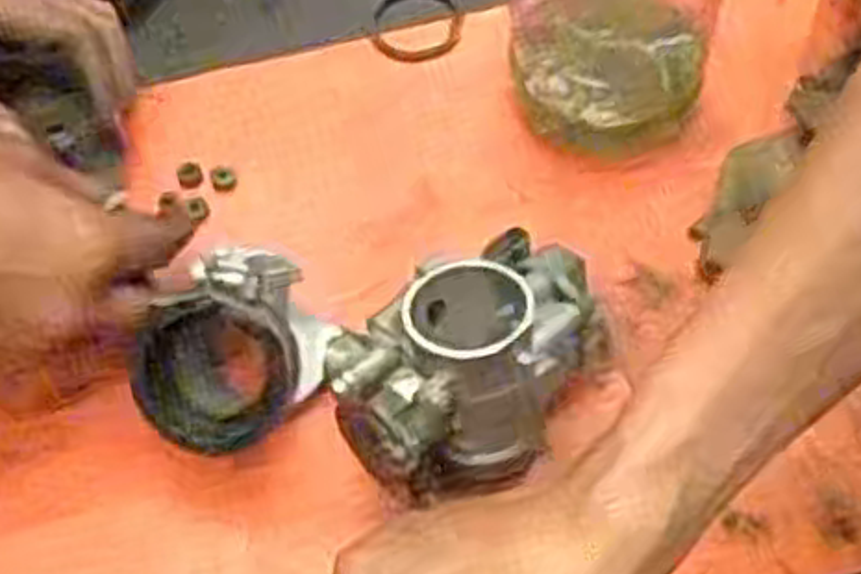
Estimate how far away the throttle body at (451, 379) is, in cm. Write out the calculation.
Edges: (338, 426), (603, 311)
Physical span ~ 10.6 cm
Span in pixels = sqrt((603 - 338)**2 + (426 - 311)**2) = 289 px
Focal length ~ 1260 px
Depth = focal length * physical span / span in pixels = 1260 * 10.6 / 289 = 46.2 cm
